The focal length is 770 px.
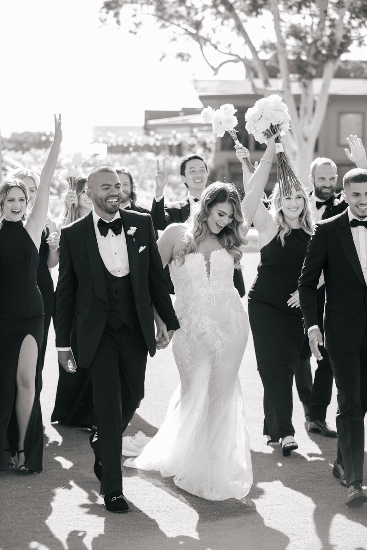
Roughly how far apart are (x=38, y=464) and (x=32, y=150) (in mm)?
50002

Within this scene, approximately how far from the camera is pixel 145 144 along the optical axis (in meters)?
53.9

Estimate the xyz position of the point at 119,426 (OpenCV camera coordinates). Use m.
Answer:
(-0.43, 1.00, 5.09)

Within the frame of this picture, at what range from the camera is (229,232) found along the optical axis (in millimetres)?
5738

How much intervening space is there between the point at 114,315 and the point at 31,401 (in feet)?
4.31

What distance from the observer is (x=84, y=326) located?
511 cm

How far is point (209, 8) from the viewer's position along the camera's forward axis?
20.7 metres

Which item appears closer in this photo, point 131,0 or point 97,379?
point 97,379

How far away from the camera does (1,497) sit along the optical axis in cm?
525

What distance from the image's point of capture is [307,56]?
21.6 metres

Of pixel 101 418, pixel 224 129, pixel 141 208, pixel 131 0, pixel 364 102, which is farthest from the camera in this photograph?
pixel 364 102

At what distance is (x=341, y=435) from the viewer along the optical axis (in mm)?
5324

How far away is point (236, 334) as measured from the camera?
18.5 feet

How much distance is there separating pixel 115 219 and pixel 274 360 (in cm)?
216

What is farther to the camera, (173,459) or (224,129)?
(224,129)

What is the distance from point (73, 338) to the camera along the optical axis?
7.44 metres

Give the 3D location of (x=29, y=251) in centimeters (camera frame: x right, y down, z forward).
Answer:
(-120, -18, 600)

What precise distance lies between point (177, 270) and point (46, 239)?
2.03 m

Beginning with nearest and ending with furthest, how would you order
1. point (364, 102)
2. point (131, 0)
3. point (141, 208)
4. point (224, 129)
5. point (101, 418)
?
point (101, 418) < point (224, 129) < point (141, 208) < point (131, 0) < point (364, 102)

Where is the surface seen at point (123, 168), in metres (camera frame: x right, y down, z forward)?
(-0.63, -1.11, 8.06)

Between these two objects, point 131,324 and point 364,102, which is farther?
point 364,102

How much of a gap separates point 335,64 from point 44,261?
1724 cm

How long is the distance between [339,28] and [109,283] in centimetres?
1728
